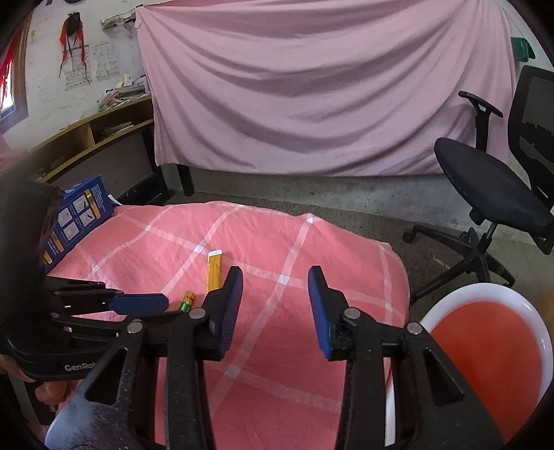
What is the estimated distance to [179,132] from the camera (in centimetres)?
96.4

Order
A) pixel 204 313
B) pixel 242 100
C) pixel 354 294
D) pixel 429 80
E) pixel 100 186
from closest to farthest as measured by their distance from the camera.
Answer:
pixel 204 313 < pixel 354 294 < pixel 100 186 < pixel 429 80 < pixel 242 100

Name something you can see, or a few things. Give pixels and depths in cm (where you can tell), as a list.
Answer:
- sachet [214, 270]: 19.9 cm
- pink sheet [311, 87]: 71.3 cm
- battery [187, 300]: 16.9 cm
- blue box [78, 216]

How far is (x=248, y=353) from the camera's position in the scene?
0.128 m

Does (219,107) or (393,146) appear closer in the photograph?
(393,146)

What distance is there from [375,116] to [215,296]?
86.3 centimetres

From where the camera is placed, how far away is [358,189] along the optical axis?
981 mm

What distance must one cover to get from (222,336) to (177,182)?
1.497 meters

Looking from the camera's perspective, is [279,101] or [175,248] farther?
[279,101]

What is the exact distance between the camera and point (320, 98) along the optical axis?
0.733 m

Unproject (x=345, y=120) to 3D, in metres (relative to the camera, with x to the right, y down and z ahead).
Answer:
(0.289, -0.401, 0.748)

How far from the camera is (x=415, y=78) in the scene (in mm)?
539

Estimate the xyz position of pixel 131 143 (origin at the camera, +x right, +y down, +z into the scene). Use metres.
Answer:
(-0.930, -0.507, 1.103)

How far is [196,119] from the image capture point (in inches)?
36.05

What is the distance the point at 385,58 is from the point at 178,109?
978 millimetres

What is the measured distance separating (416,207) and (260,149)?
82.3 centimetres

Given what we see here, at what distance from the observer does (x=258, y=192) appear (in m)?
1.201

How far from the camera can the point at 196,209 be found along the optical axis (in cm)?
29.5
